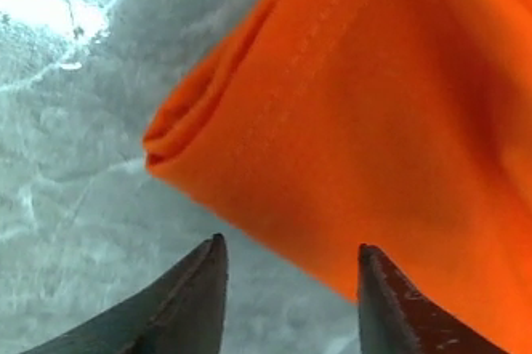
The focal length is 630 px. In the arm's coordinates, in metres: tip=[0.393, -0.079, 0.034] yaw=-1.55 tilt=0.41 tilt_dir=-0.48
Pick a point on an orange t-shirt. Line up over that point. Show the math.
Orange t-shirt: pixel (531, 69)
Where the gripper would land: (283, 224)
Offset right in the image ~ 0.057 m
Offset up in the image ~ 0.041 m
Image right, in the arm's axes = (cos(yaw), sin(yaw)) = (cos(-1.55), sin(-1.55)) = (0.021, -1.000)
Image up, in the arm's axes = (-sin(yaw), cos(yaw)) = (1.000, 0.021)
Move = offset right * image right + offset up * image up = 0.057 * (0.021, -1.000) + 0.041 * (1.000, 0.021) = (0.042, -0.056) m
Target = tip + move = (0.393, -0.079) + (0.042, -0.056) = (0.435, -0.135) m
Distance to move = sqrt(0.042**2 + (-0.056)**2) = 0.070 m
Lined up already (within 0.02 m)? 0.070 >= 0.02, so no
